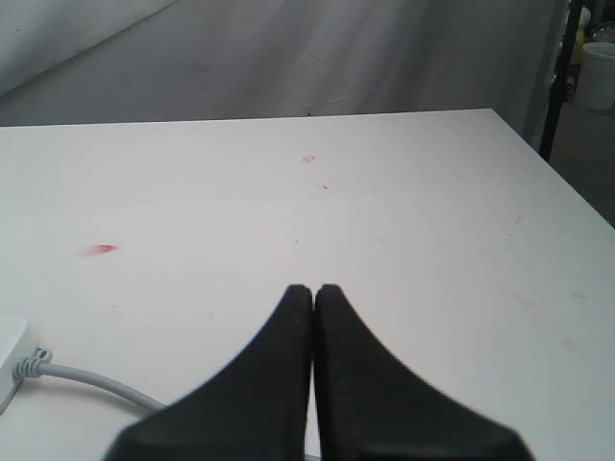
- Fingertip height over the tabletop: 16.9 cm
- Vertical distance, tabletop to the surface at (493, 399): 0.0 cm
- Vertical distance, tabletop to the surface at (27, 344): 2.1 cm
